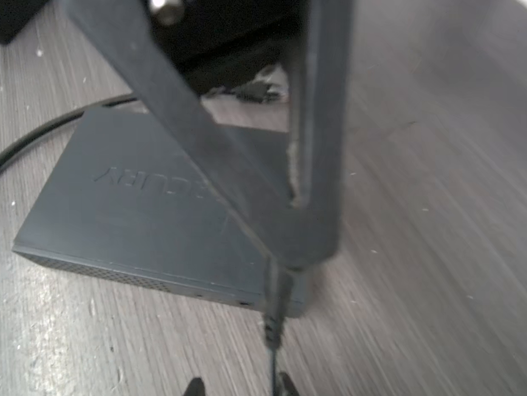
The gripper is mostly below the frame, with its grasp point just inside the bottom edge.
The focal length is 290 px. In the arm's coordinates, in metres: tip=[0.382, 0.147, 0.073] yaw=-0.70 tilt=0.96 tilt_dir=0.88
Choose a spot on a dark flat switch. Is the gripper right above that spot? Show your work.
Dark flat switch: at (138, 212)
Where the gripper would land: (240, 385)
Offset right in the image ≈ -0.058 m
Offset up in the image ≈ 0.083 m
Image right, in the arm's axes = (cos(yaw), sin(yaw)) = (cos(-0.70), sin(-0.70)) = (0.765, -0.644)
Image up, in the arm's axes = (-sin(yaw), cos(yaw)) = (0.644, 0.765)
Move = offset right × image right + offset up × image up = -0.058 × (0.765, -0.644) + 0.083 × (0.644, 0.765) = (0.009, 0.101) m
New position = tip + move = (0.382, 0.147) + (0.009, 0.101) = (0.391, 0.248) m
Length of the move = √(0.009² + 0.101²) = 0.101 m
Lined up (within 0.02 m)? 0.101 ≥ 0.02, so no
